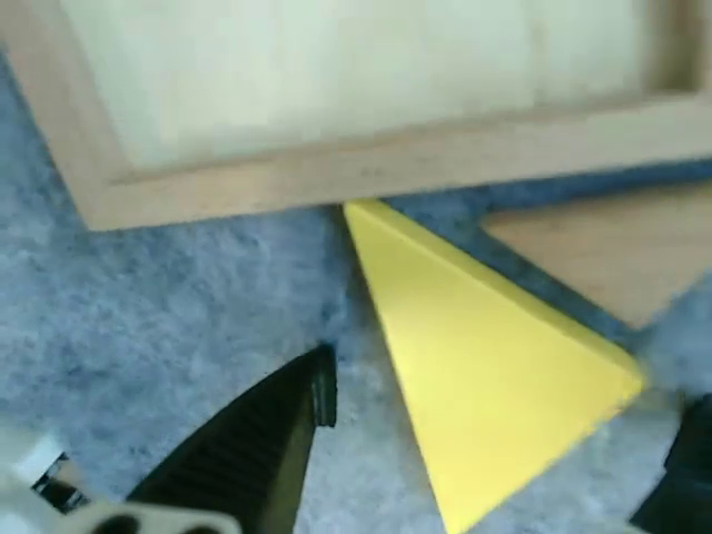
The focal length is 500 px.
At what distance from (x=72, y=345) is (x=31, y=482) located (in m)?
0.04

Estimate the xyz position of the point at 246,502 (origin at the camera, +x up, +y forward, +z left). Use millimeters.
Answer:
(-37, 80, 19)

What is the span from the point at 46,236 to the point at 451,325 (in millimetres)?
95

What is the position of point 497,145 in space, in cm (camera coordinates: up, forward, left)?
(2.1, 8.7, -2.2)

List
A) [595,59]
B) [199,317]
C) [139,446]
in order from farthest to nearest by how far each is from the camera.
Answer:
[139,446] > [199,317] > [595,59]

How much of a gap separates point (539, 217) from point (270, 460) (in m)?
0.07

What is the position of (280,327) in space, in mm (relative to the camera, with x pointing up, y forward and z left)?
(-14, 118, 21)

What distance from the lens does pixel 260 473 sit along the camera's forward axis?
0.281 feet

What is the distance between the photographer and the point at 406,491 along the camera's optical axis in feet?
0.45

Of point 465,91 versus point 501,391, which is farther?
point 501,391

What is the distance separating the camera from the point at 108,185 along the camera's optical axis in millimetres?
100

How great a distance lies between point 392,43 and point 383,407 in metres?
0.08

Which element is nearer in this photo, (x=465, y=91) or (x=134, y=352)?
(x=465, y=91)

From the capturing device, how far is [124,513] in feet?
0.23

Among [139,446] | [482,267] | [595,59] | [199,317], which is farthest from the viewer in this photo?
[139,446]

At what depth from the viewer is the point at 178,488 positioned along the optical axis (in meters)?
0.08

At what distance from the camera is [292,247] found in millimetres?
107

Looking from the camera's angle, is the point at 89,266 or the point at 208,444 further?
the point at 89,266

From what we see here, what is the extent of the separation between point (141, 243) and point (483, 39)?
0.08m

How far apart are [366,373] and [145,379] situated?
0.06m

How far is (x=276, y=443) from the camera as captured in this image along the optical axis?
92mm

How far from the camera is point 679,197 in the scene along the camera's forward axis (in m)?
0.08

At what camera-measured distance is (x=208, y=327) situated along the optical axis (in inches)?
4.80
